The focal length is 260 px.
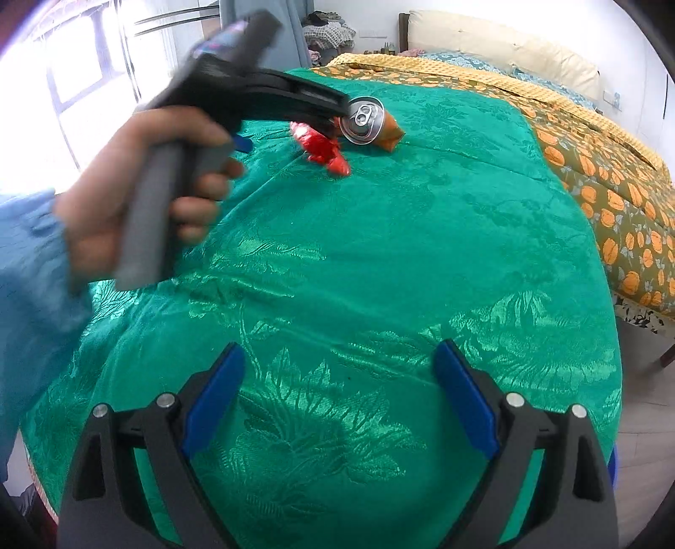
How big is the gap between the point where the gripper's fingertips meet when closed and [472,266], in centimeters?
9.1

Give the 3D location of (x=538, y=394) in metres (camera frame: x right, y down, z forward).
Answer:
(0.094, 0.054, 0.085)

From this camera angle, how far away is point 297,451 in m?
0.086

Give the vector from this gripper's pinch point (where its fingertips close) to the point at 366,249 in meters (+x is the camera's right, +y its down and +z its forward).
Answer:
(0.017, -0.054, 0.026)

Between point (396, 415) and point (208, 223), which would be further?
point (208, 223)

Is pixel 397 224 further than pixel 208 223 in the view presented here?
Yes

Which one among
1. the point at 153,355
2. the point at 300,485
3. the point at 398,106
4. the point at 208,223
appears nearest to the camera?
the point at 300,485

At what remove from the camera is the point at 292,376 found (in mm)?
108

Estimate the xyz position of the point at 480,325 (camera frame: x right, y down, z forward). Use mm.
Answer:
(72, 23, 114)

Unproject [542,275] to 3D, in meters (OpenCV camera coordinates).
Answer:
(0.131, -0.002, 0.127)

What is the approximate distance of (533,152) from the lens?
0.856 ft

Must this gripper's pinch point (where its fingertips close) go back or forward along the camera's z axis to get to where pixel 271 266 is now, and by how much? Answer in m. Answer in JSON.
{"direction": "forward", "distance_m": 0.023}

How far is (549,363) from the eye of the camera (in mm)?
93

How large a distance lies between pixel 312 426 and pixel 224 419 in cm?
4.0

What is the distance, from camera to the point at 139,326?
12.9cm

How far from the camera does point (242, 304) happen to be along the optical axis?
0.442ft

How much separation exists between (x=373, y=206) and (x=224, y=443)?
174 mm

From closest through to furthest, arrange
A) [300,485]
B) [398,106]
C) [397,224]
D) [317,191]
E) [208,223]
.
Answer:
[300,485], [208,223], [397,224], [317,191], [398,106]

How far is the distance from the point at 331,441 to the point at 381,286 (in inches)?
3.21

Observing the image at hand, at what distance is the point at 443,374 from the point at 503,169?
9.50 inches

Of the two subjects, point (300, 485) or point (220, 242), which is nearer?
point (300, 485)

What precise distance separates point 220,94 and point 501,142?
35.4 centimetres

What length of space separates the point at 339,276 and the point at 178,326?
99 mm

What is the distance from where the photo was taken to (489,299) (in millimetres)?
123

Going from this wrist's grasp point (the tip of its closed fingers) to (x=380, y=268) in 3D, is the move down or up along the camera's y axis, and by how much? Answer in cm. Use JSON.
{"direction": "up", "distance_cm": 4.2}

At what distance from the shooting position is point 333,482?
0.253 ft

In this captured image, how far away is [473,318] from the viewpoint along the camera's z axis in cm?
11.7
